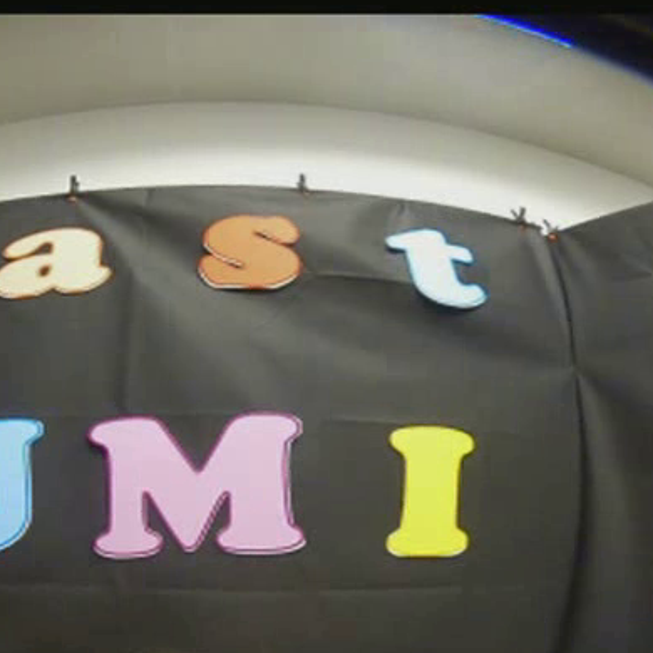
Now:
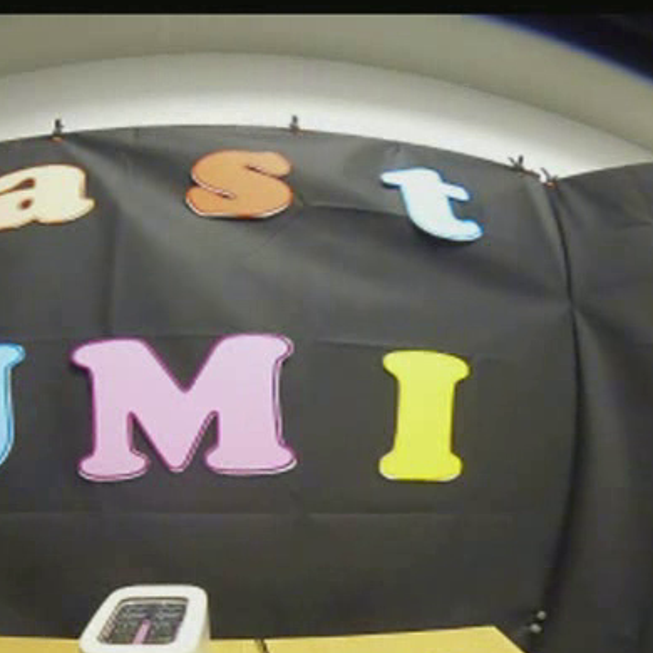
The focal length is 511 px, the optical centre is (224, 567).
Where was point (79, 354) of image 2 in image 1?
[96, 432]
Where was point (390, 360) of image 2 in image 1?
[397, 437]
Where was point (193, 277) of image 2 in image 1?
[205, 353]
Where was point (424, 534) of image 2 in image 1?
[430, 609]
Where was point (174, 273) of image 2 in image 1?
[188, 349]
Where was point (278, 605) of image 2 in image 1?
out of view
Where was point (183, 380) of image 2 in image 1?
[196, 461]
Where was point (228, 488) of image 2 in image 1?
[240, 566]
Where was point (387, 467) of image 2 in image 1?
[394, 545]
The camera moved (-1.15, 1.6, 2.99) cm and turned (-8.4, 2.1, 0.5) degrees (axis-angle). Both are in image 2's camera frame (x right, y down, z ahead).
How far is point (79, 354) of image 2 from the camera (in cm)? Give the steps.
Match in image 1: (96, 432)
Lens distortion: too large to triangulate
Estimated depth ~ 67.1 cm
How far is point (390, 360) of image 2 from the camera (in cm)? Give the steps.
Match in image 1: (397, 437)
Lens distortion: too large to triangulate
Estimated depth ~ 69.0 cm
